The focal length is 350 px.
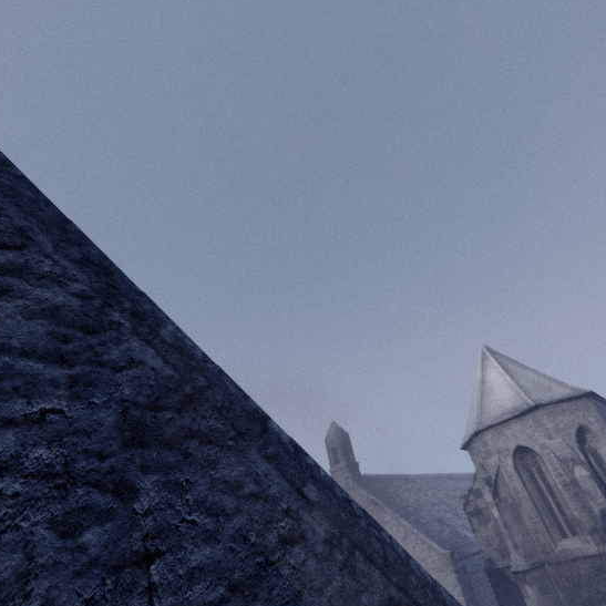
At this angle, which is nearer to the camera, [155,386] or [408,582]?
[155,386]

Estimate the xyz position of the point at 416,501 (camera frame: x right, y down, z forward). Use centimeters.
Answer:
(830, 1457, 2500)

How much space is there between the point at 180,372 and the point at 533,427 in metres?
17.3

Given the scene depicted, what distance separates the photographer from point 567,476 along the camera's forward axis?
13153 millimetres

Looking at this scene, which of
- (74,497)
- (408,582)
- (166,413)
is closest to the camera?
(74,497)

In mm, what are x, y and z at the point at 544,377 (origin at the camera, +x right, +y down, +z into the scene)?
(11911, 3710, 16672)

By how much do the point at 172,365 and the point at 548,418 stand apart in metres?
17.4

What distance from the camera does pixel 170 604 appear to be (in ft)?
4.35

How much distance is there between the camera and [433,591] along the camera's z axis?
2091 mm

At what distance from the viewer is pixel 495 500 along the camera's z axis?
14063 millimetres

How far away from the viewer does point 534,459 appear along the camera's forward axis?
14.6 meters

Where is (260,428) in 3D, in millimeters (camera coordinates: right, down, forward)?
(-238, 735, 2052)

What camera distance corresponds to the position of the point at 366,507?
23068mm

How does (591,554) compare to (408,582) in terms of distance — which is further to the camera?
(591,554)

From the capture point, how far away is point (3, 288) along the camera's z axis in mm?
1679

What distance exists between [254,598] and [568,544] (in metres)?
17.3

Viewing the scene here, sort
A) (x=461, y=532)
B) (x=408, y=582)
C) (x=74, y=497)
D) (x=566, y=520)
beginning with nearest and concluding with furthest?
1. (x=74, y=497)
2. (x=408, y=582)
3. (x=566, y=520)
4. (x=461, y=532)

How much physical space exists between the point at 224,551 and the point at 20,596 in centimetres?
69

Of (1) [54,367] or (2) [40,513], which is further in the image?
(1) [54,367]

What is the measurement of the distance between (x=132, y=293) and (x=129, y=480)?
1.06 m

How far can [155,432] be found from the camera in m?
1.67

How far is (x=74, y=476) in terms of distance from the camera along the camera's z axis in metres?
1.40

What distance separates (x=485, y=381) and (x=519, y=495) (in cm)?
552
